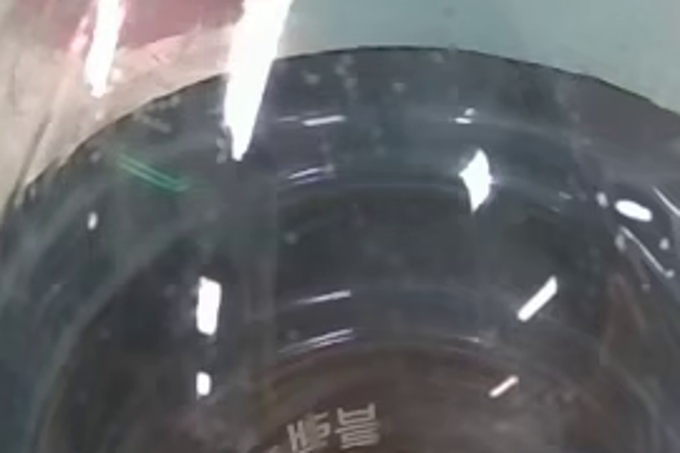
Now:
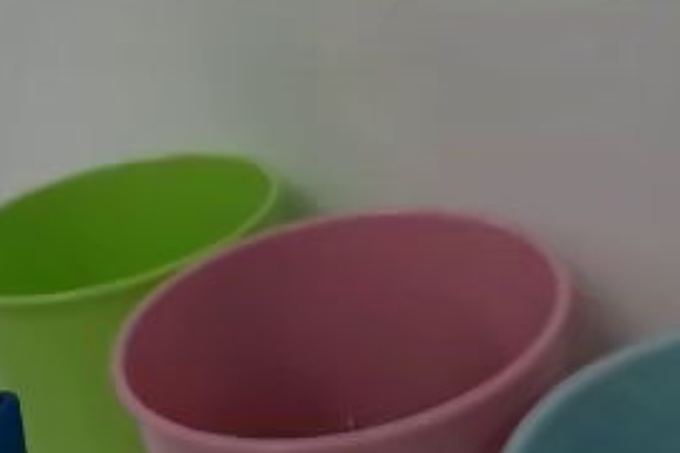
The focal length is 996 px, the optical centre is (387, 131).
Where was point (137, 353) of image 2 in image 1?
out of view
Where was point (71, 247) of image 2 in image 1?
out of view
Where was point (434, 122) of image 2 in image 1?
out of view
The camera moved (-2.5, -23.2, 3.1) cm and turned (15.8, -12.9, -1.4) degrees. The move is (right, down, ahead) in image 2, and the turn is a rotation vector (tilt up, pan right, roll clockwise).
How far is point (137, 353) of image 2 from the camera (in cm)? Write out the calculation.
Match in image 1: out of view, so can't triangulate
Depth by eye ≈ 37.4 cm
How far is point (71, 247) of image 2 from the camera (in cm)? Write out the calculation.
Match in image 1: out of view, so can't triangulate
Depth by eye ≈ 55.9 cm
